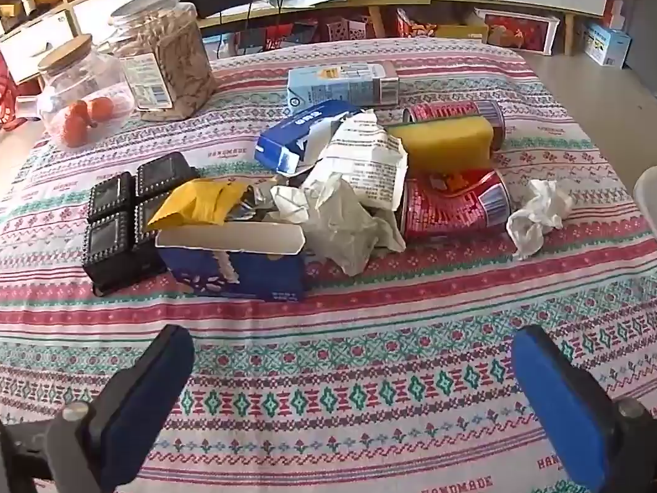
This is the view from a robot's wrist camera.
Which side of the yellow wrapper @ (201, 199) needs a block so the yellow sponge @ (452, 143) can't slide sideways into it, left or right, from the camera's view? Format: JSON
Answer:
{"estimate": "right"}
Would pushing the yellow wrapper @ (201, 199) to the left, as seen from the camera, move it toward the yellow sponge @ (452, 143)? Format: JSON
Answer:
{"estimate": "no"}
